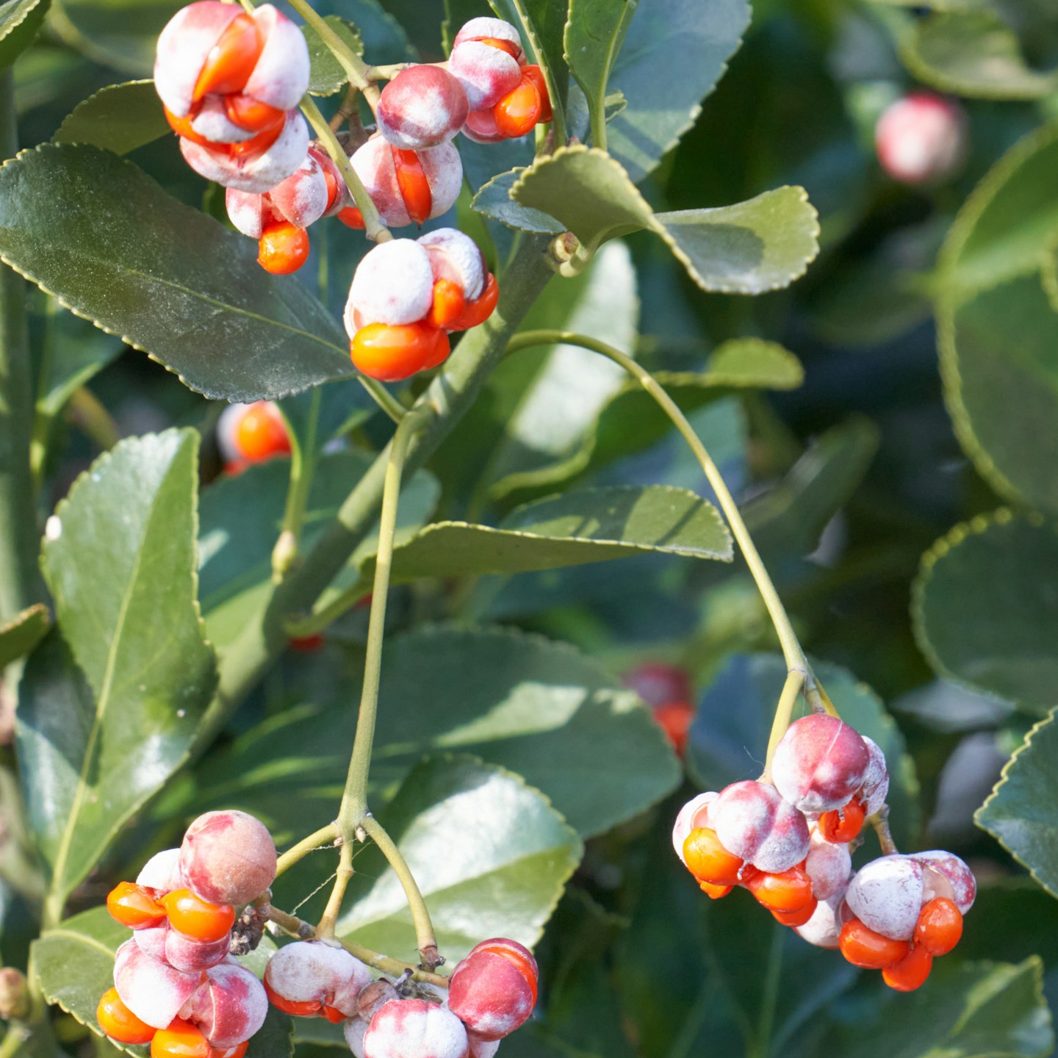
Find the real distance, not the image one, between the green leaf at pixel (462, 718) and the berry cluster at pixel (821, 859).
1) 3.1 inches
2) 2.1 inches
3) 1.4 inches
=> 2)
The green leaf at pixel (462, 718) or the berry cluster at pixel (821, 859), which one's closer?
1) the berry cluster
2) the green leaf
=> 1)
